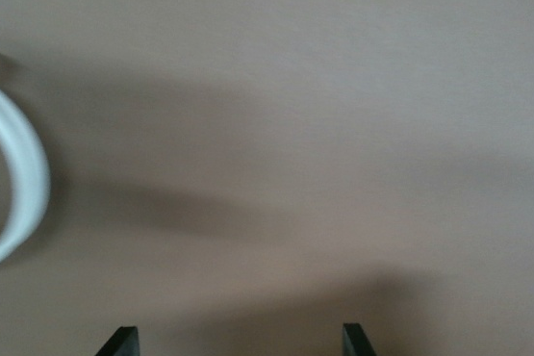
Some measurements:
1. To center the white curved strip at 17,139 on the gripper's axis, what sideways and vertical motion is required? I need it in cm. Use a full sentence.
It's 16.1 cm to the left and 9.2 cm up in the gripper's frame.
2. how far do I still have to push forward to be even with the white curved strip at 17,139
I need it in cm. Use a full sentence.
Counting only the direction the gripper points, the white curved strip at 17,139 is ahead of the jaw tips by 9.9 cm.
